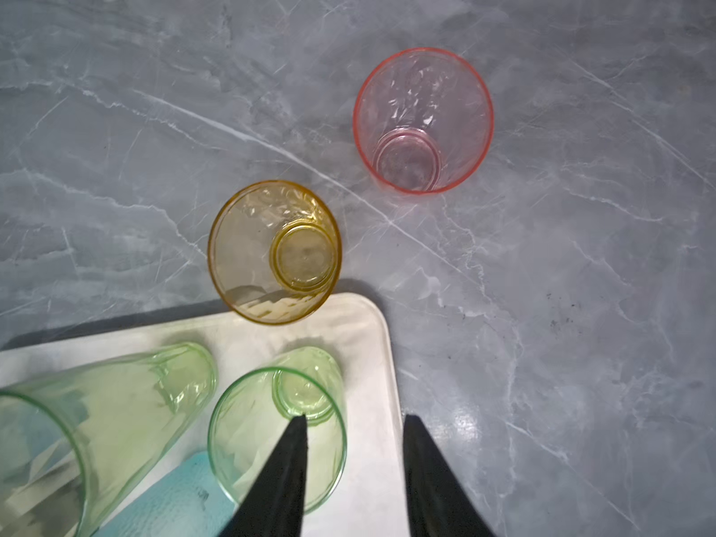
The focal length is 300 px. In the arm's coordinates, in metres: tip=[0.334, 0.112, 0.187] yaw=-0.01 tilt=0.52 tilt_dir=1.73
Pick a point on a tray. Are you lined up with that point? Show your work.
Tray: at (364, 508)
Spot straight below the gripper: (367, 330)
Offset right in the image ≈ -0.006 m
Offset up in the image ≈ -0.144 m
Image right, in the arm's axes = (cos(yaw), sin(yaw)) = (cos(-0.01), sin(-0.01)) = (1.000, -0.010)
Image up, in the arm's axes = (-sin(yaw), cos(yaw)) = (0.010, 1.000)
Move = offset right · image right + offset up · image up = -0.006 · (1.000, -0.010) + (-0.144) · (0.010, 1.000) = (-0.007, -0.144) m
Target = tip + move = (0.334, 0.112) + (-0.007, -0.144) = (0.327, -0.032) m
Distance to move = √((-0.007)² + (-0.144)²) = 0.144 m
Lined up (within 0.02 m)? 0.144 ≥ 0.02, so no
